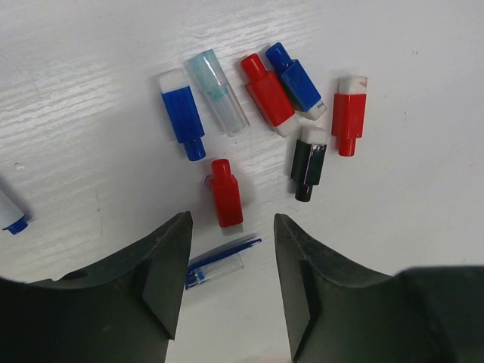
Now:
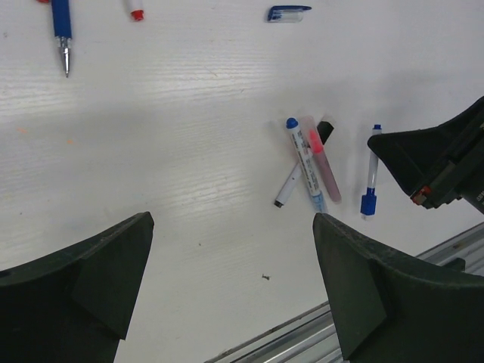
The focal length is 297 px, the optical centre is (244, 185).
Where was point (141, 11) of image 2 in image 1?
out of view
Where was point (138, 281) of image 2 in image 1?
on the gripper
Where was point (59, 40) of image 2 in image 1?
out of view
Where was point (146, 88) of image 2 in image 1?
out of view
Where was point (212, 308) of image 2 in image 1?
out of view
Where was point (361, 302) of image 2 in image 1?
on the gripper
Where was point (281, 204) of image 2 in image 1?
out of view
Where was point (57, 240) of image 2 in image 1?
out of view
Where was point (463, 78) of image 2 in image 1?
out of view
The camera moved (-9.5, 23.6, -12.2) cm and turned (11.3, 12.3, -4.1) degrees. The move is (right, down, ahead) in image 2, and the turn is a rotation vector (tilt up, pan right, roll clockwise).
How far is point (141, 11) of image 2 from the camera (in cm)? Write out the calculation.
Same point in image 1: out of view, so can't triangulate
Depth by eye ≈ 21.4 cm
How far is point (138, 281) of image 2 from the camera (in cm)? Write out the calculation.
Same point in image 1: it moves with the camera, so can't triangulate
Depth by eye ≈ 13.1 cm
